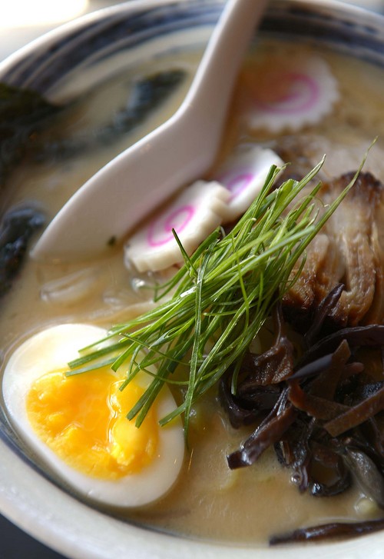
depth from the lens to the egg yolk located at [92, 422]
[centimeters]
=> Around 19.7 centimetres
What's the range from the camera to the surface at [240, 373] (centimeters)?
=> Around 20.8 centimetres
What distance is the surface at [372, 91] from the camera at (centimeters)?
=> Around 27.9 centimetres
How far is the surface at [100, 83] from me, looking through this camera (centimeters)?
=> Around 27.6 centimetres
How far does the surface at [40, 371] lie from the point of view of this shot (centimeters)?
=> Around 20.6 centimetres
